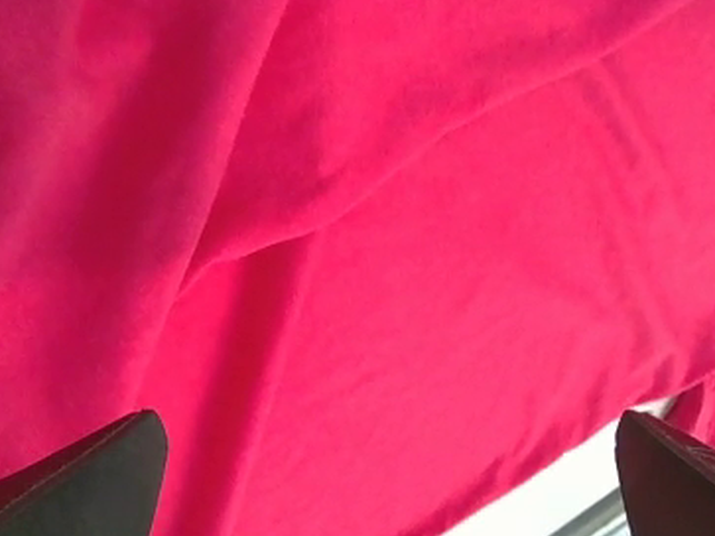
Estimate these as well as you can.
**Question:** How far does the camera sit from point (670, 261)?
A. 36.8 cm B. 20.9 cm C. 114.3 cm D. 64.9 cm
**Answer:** A. 36.8 cm

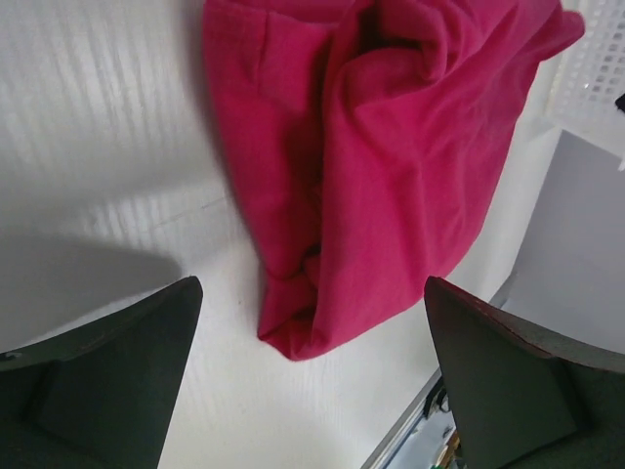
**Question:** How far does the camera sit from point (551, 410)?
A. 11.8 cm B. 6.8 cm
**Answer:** B. 6.8 cm

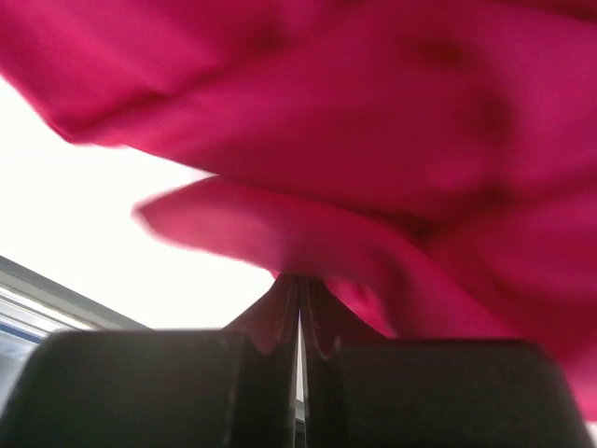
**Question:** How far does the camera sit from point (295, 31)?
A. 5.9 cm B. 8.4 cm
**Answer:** B. 8.4 cm

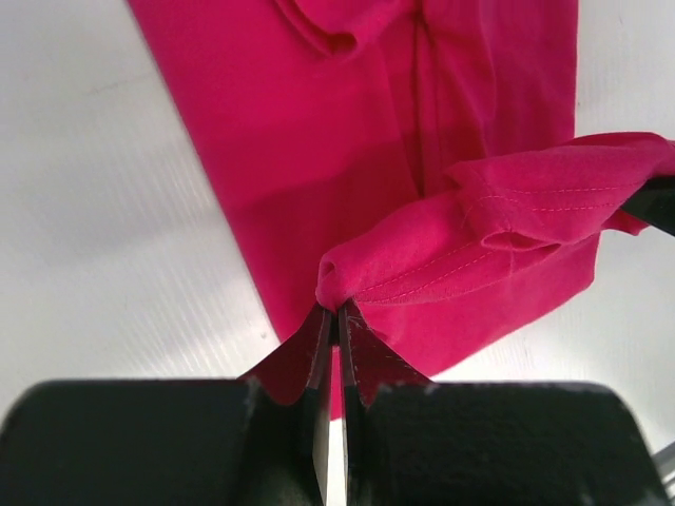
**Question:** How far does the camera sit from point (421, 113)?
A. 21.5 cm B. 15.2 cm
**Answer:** A. 21.5 cm

